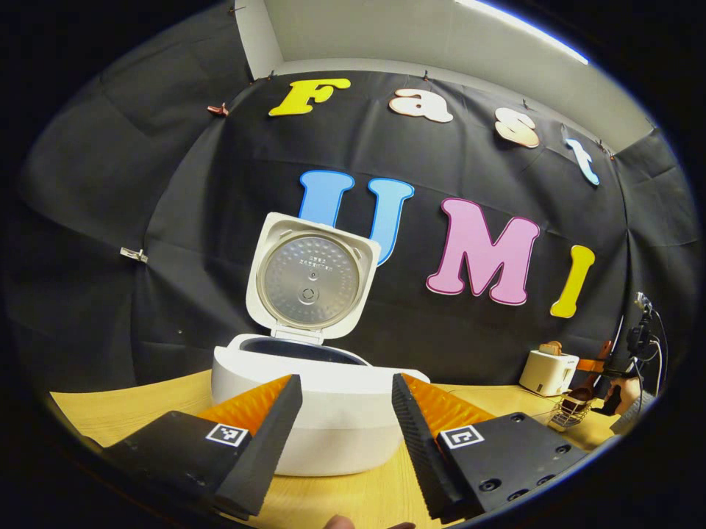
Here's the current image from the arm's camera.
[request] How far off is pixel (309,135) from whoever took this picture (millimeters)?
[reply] I'd say 665 mm.
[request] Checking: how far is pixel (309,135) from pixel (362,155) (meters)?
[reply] Around 0.205 m.
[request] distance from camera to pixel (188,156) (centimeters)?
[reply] Its depth is about 60.8 cm.
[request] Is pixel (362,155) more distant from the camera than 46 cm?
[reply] yes
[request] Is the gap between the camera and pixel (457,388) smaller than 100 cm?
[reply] yes
